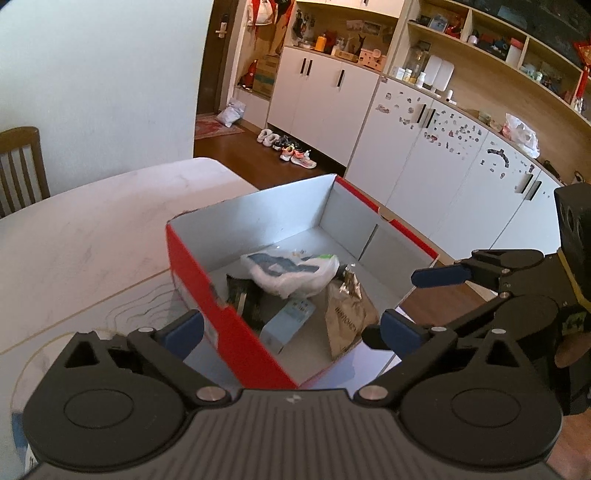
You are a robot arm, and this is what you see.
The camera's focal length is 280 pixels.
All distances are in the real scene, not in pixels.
Q: How far are the spot at (227, 122) and the spot at (338, 209) from each other?
A: Approximately 249.6 cm.
Q: How far are the spot at (133, 379) and the spot at (326, 302) from each other?
A: Approximately 28.8 cm.
Q: How far are the spot at (279, 124) and the spot at (367, 117) from each other?
A: Approximately 83.3 cm.
Q: The spot at (133, 379) and the spot at (338, 209): which of them is farther from the lens?
A: The spot at (338, 209).
